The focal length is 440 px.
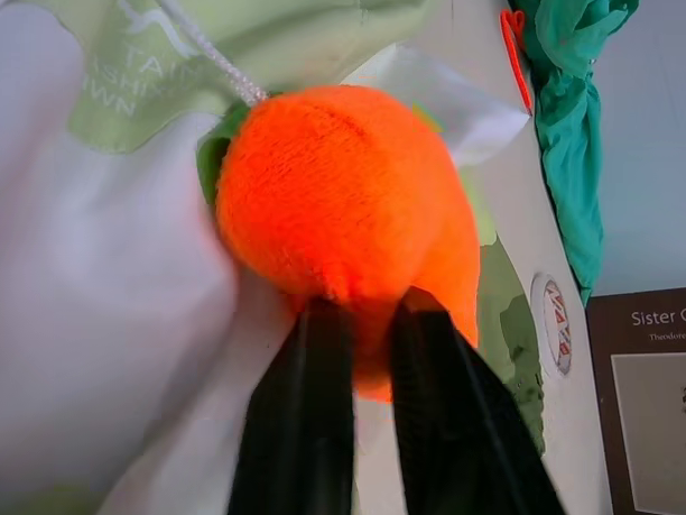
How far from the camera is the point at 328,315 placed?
7.7cm

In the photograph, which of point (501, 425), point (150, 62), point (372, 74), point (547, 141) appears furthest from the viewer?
point (547, 141)

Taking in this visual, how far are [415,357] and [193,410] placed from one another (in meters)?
0.04

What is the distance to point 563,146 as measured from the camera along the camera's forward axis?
1.904 feet

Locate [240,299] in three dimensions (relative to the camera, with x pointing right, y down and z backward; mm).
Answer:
(-22, 9, -95)

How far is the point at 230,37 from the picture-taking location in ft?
0.34

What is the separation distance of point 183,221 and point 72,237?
2.0 centimetres

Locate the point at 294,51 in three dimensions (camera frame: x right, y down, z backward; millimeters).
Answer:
(-13, -56, -120)

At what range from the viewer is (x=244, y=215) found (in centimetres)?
9.0

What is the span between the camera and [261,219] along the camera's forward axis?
8.8 cm

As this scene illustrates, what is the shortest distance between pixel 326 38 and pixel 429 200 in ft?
0.22

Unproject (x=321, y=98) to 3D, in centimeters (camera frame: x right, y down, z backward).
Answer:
(-0.5, -3.3, -9.1)

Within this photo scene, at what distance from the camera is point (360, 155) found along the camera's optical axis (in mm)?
84

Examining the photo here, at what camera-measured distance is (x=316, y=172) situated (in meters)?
0.09

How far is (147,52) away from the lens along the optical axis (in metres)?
0.09

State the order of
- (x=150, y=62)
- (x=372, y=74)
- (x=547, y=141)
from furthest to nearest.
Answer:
(x=547, y=141)
(x=372, y=74)
(x=150, y=62)

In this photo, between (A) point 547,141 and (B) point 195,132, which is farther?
(A) point 547,141

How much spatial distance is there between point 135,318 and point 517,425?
0.222 ft

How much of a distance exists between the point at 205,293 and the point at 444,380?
1.94 inches

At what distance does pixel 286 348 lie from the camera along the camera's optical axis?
0.236 ft

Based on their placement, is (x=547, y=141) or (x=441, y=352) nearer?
(x=441, y=352)

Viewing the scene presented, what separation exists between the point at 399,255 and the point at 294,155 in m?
0.03

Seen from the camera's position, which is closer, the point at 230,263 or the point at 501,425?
the point at 501,425
